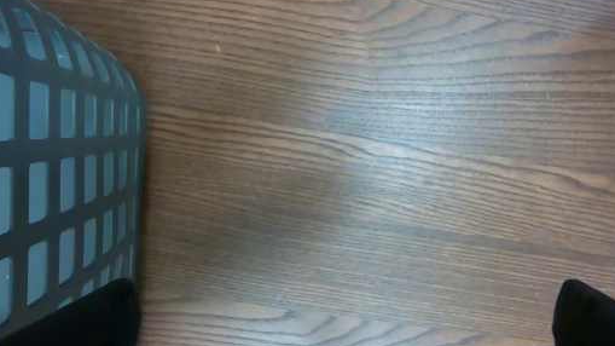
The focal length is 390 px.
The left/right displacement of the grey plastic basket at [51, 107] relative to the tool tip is 13.2 cm left.
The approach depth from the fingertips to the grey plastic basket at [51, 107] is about 10.0 cm.
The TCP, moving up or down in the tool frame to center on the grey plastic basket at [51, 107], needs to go 1.7 cm up.
